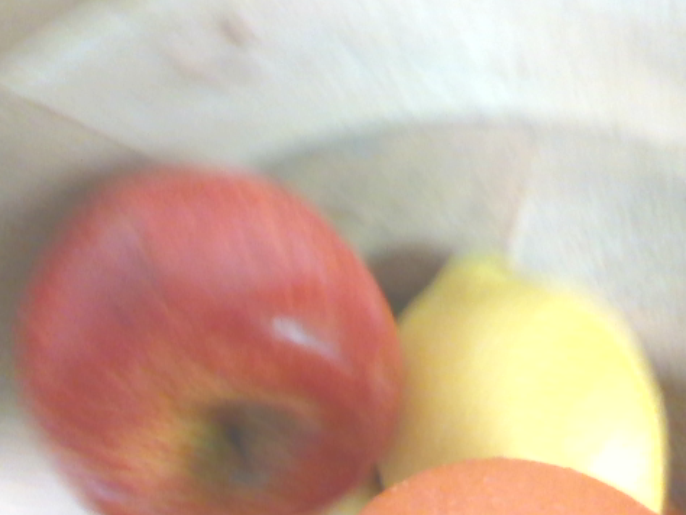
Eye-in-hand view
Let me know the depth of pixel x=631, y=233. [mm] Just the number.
215
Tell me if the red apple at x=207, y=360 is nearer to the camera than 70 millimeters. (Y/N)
N
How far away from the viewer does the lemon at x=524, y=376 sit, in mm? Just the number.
186
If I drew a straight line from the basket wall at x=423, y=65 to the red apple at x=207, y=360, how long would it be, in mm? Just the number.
82
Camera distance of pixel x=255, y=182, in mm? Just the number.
178
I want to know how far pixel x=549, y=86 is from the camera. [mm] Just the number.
196
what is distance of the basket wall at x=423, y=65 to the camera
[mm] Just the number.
193
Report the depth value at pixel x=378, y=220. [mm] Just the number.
221
